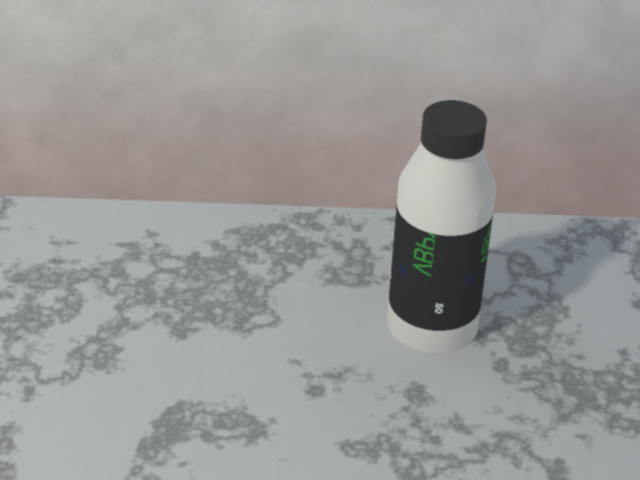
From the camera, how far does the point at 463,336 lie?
2.661 ft

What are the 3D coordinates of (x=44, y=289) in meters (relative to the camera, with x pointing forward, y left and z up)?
(0.839, 0.143, -0.026)

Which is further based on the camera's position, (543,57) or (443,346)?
(543,57)

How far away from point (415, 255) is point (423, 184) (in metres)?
0.040

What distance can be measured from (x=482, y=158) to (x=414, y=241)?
5.2cm

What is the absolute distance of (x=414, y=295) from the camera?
0.793m

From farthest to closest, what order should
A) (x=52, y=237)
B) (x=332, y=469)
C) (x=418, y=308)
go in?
(x=52, y=237), (x=418, y=308), (x=332, y=469)

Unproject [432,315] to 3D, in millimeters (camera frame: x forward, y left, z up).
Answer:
(797, -56, -37)

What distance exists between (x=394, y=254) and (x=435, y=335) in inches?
1.82

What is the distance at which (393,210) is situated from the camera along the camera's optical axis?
903mm

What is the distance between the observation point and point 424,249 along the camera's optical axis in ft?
2.537

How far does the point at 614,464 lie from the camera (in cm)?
75.6

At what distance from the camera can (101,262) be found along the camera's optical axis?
0.858 metres

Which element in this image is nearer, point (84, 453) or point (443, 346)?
point (84, 453)

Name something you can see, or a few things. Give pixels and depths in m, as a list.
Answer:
- bottle (442, 232): 0.764 m

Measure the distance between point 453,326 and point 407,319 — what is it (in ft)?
0.076

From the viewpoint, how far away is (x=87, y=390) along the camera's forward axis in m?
0.781

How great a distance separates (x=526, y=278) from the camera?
861mm
